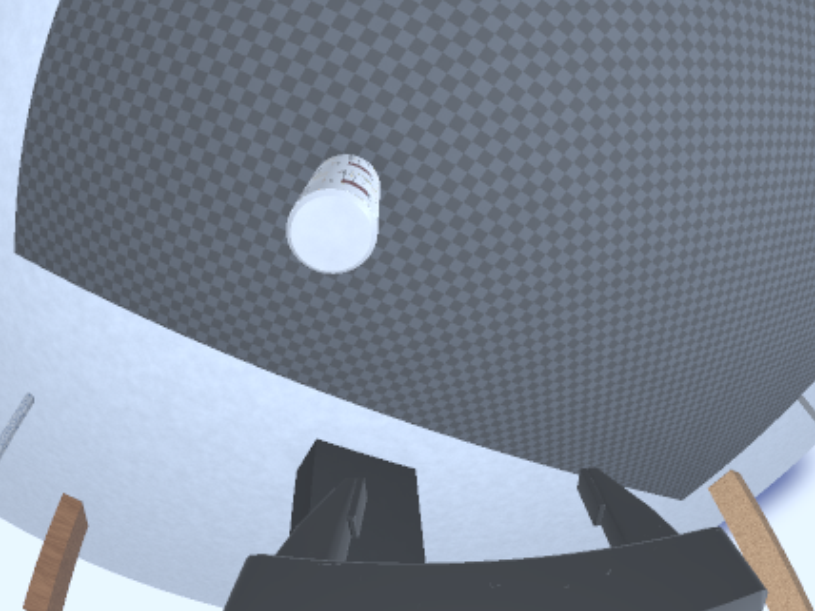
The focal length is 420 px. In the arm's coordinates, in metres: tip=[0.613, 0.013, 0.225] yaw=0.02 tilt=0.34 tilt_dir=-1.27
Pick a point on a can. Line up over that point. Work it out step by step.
Can: at (336, 216)
Where the gripper would land: (413, 188)
Gap right in the picture ≈ -0.060 m
Gap up in the picture ≈ 0.021 m (as if seen from straight overhead; perspective puts the point's pixel below the landing spot)
Picture right, in the arm's axes = (cos(yaw), sin(yaw)) = (cos(0.02), sin(0.02)) = (1.000, 0.020)
Picture up, in the arm's axes = (-sin(yaw), cos(yaw)) = (-0.020, 1.000)
Move = gap right × picture right + gap up × picture up = -0.060 × (1.000, 0.020) + 0.021 × (-0.020, 1.000) = (-0.060, 0.020) m
New position = tip + move = (0.613, 0.013) + (-0.060, 0.020) = (0.553, 0.033) m
Length of the move = √((-0.060)² + 0.020²) = 0.063 m
Already lined up (within 0.02 m)? 0.063 ≥ 0.02, so no
